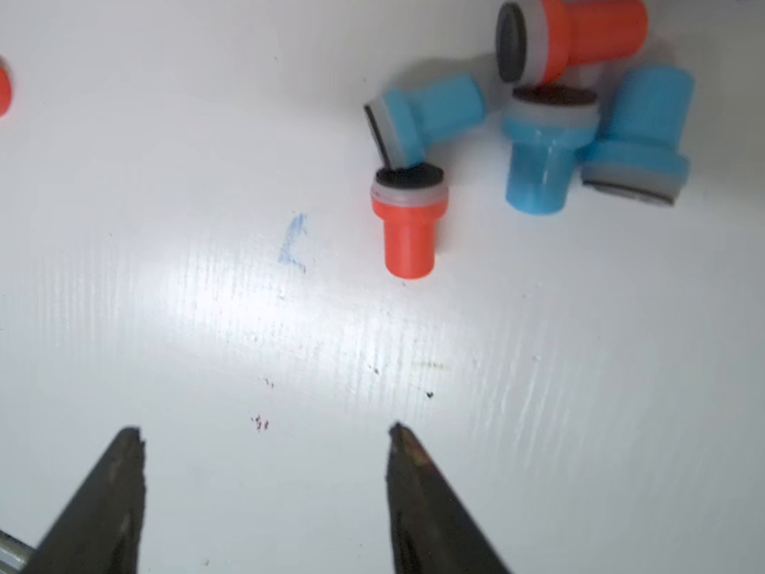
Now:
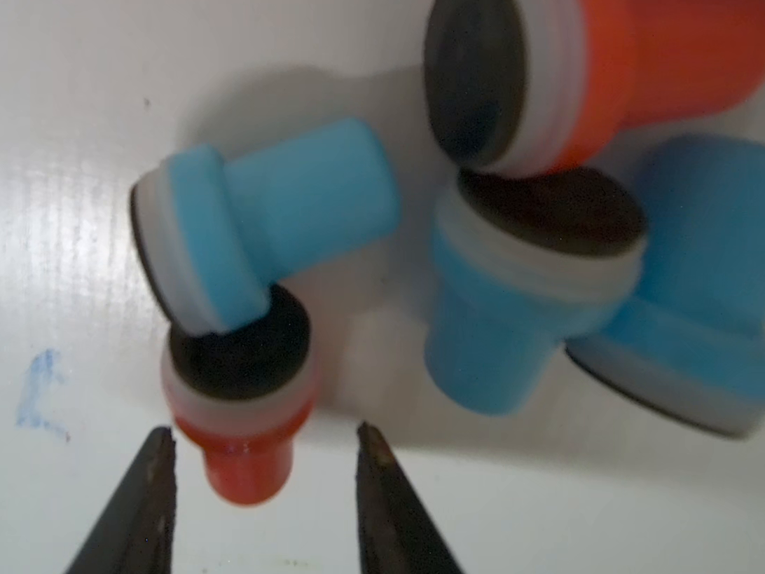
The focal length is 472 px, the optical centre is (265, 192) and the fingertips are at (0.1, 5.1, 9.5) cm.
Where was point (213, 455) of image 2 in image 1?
[394, 228]
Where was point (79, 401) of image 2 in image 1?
[314, 246]
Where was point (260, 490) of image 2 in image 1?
[415, 266]
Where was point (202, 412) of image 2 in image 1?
[390, 196]
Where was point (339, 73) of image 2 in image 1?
[455, 58]
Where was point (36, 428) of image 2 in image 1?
[288, 264]
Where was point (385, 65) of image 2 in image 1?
[477, 53]
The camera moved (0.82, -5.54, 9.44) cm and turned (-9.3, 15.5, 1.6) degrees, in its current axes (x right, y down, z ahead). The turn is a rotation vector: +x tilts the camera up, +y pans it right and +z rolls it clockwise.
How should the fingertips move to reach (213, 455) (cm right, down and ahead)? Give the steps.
In image 1: (394, 228)
Lens distortion: small
Corrected for the turn = (394, 228) rotated by (9.3, -15.5, -1.6) degrees = (263, 149)
Parallax in y = 149 − 455 = -306 px
Pixels from centre = 149 − 192 = -43 px
Depth = (focal length × move down − pixels from centre × move ahead) ÷ parallax = (472 × (-5.54) − (-43) × 9.44) ÷ (-306) = (-2614.88 − (-405.92)) ÷ (-306) = -2208.96 ÷ (-306) = 7.2 cm
Right of the camera ≈ -0.8 cm
Down from the camera ≈ 3.8 cm
From the fingertips = (right, down, depth) − fingertips = (-0.8, 3.8, 7.2) − (0.1, 5.1, 9.5) = (-0.9, -1.3, -2.3) cm
Between the fingers? no
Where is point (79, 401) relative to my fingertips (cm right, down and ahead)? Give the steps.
In image 1: (314, 246)
Lens distortion: small
Corrected for the turn = (314, 246) rotated by (9.3, -15.5, -1.6) degrees = (186, 169)
Parallax in y = 169 − 401 = -232 px
Pixels from centre = 169 − 192 = -23 px
Depth = (focal length × move down − pixels from centre × move ahead) ÷ parallax = (472 × (-5.54) − (-23) × 9.44) ÷ (-232) = (-2614.88 − (-217.12)) ÷ (-232) = -2397.76 ÷ (-232) = 10.3 cm
Right of the camera ≈ -4.1 cm
Down from the camera ≈ 4.3 cm
From the fingertips = (right, down, depth) − fingertips = (-4.1, 4.3, 10.3) − (0.1, 5.1, 9.5) = (-4.2, -0.8, 0.8) cm
Between the fingers? maybe
